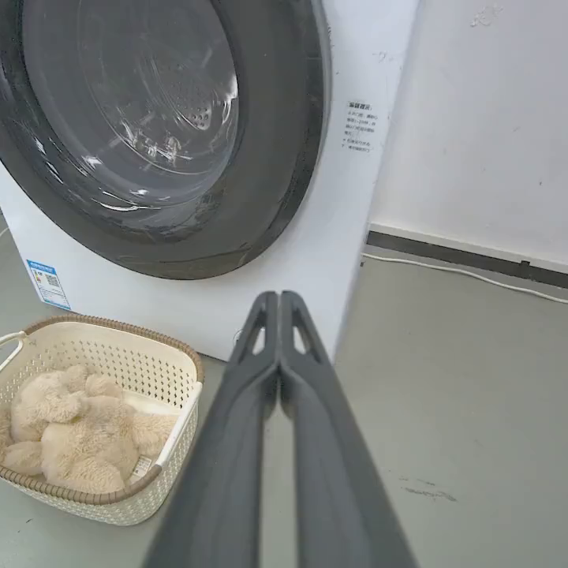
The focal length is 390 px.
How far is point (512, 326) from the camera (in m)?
0.85
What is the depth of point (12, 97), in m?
0.50
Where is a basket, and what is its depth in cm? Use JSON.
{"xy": [125, 352], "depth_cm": 61.8}
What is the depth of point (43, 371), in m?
0.61
